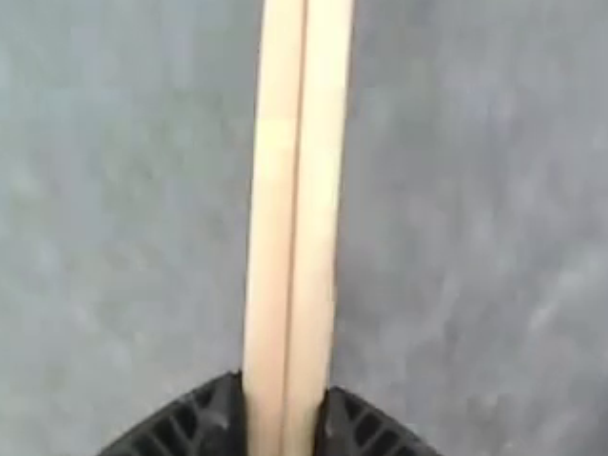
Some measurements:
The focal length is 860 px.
What's the range from the camera to the point at x=509, y=145? Round it. Answer in a sentence.
Answer: The depth is 10 inches.
Can you tell if the point at x=311, y=401 is closer to the camera than the point at x=403, y=88? True or false?
Answer: True
From the camera, how far is the point at x=208, y=2? Round it. Tell me briefly.
Answer: Estimated at 11 inches.
the depth at the point at x=246, y=33? Round it. Tell me briefly.
Answer: 11 inches from the camera.
is the camera less than 20 inches away from the point at x=58, y=31
True or false?
Answer: True
